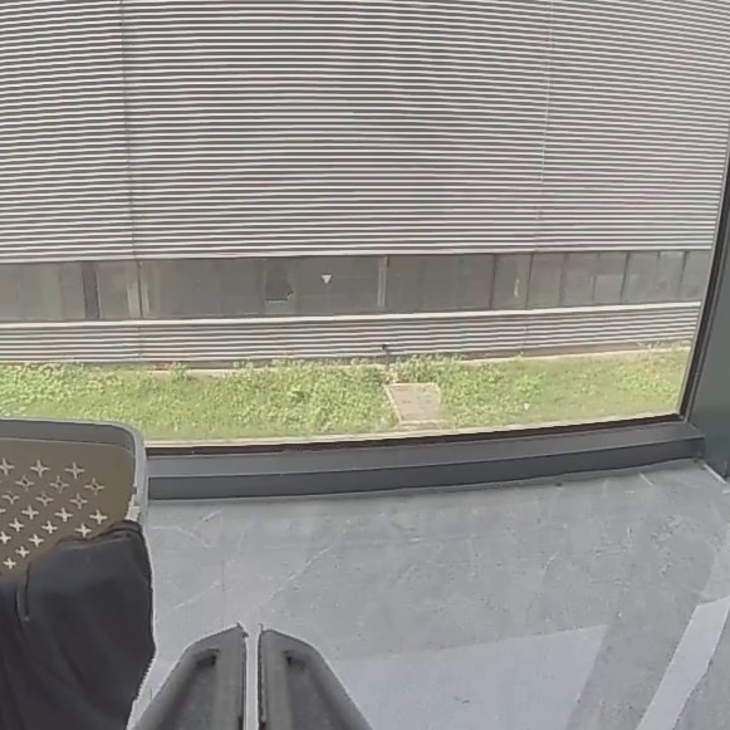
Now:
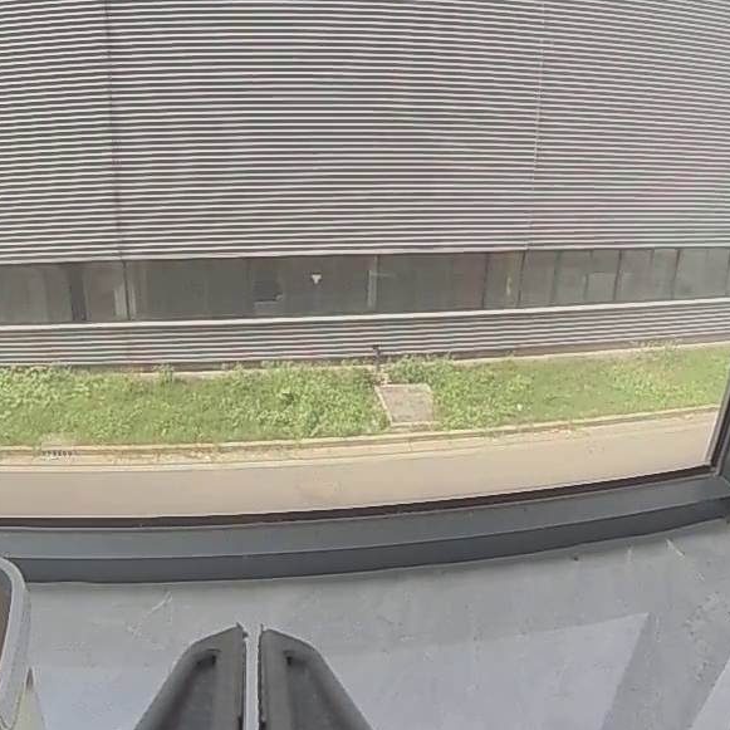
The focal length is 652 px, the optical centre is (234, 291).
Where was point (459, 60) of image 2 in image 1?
[456, 68]
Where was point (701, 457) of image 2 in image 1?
[671, 409]
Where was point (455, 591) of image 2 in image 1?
[456, 507]
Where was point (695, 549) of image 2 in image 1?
[665, 481]
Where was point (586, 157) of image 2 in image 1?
[561, 147]
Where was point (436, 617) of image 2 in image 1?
[440, 526]
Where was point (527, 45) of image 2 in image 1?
[511, 56]
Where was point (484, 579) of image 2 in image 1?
[480, 499]
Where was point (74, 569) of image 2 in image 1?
hidden
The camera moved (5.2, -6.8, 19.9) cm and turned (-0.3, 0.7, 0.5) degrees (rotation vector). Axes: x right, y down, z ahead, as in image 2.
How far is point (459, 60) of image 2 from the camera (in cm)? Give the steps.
In image 1: (456, 68)
Lens distortion: too large to triangulate
Estimated depth ≈ 76.6 cm
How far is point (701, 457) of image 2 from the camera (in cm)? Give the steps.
In image 1: (671, 409)
Lens distortion: too large to triangulate
Estimated depth ≈ 99.5 cm
